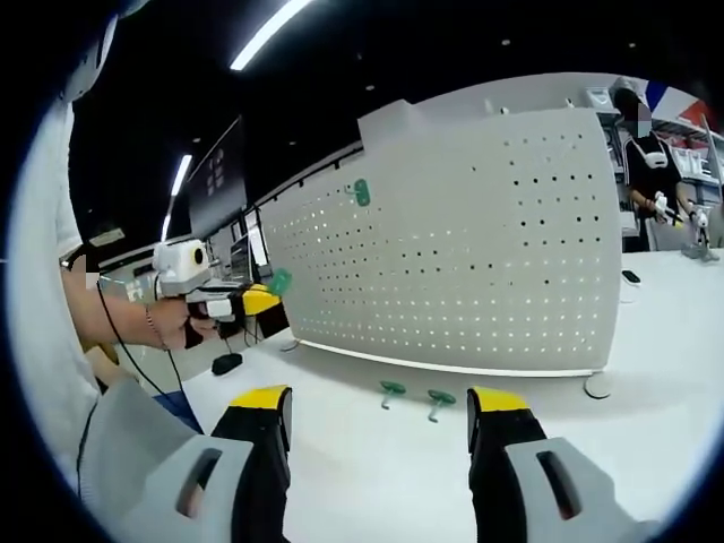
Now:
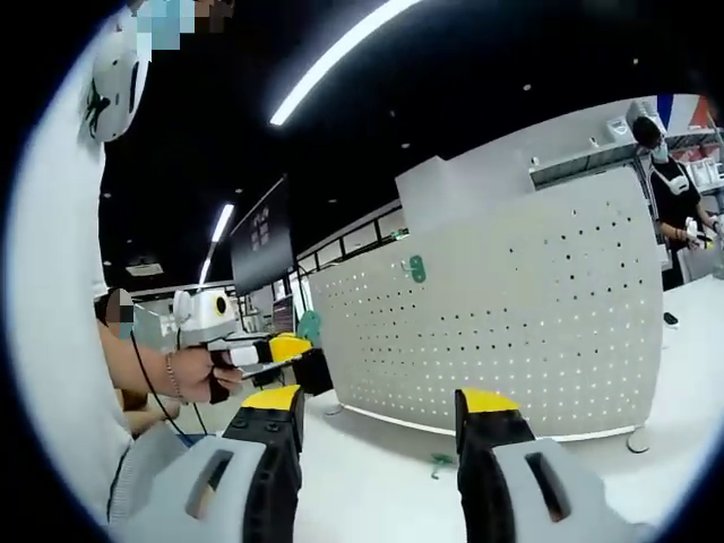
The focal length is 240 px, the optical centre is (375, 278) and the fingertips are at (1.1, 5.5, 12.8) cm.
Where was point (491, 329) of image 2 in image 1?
[443, 258]
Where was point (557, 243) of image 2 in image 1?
[512, 173]
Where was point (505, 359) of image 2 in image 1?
[454, 285]
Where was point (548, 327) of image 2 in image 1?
[500, 255]
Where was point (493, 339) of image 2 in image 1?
[445, 267]
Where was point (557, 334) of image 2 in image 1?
[509, 263]
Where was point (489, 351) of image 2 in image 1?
[440, 278]
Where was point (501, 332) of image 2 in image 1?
[453, 259]
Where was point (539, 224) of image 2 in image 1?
[494, 150]
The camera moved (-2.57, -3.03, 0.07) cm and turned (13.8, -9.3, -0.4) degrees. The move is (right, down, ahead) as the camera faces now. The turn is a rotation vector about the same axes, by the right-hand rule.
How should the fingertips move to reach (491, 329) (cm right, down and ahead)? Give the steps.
Same point in image 1: (443, 258)
Lens distortion: too large to triangulate
Estimated depth ≈ 31.4 cm
Right of the camera ≈ 16.8 cm
Down from the camera ≈ 7.5 cm
Offset = (right, down, depth) − fingertips = (16.8, 7.5, 31.4) − (1.1, 5.5, 12.8) = (15.7, 2.0, 18.6) cm
Would the fingertips close on that exact spot? no
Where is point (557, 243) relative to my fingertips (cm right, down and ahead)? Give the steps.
Same point in image 1: (512, 173)
Lens distortion: too large to triangulate
Estimated depth ≈ 23.8 cm
Right of the camera ≈ 23.0 cm
Down from the camera ≈ -4.4 cm
Offset = (right, down, depth) − fingertips = (23.0, -4.4, 23.8) − (1.1, 5.5, 12.8) = (21.9, -9.9, 11.0) cm
Would the fingertips close on that exact spot? no
